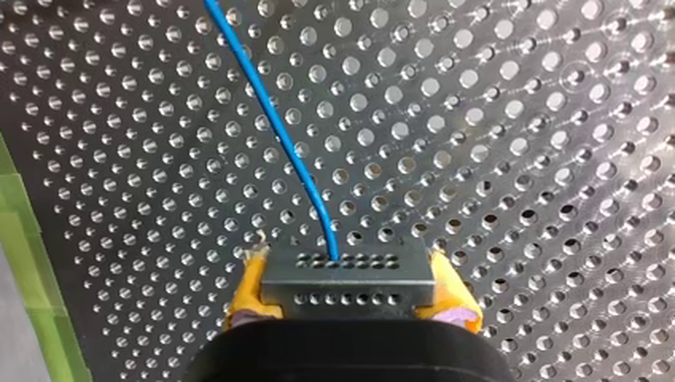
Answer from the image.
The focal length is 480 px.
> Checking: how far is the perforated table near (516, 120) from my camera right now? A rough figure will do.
approx. 0.25 m
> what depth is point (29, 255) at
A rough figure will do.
approx. 0.36 m
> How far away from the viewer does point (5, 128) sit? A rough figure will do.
approx. 0.33 m
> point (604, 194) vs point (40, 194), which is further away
point (40, 194)
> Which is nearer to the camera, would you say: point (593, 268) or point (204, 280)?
point (593, 268)
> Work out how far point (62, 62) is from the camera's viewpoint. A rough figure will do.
approx. 0.31 m
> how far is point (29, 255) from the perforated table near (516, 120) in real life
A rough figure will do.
approx. 0.36 m
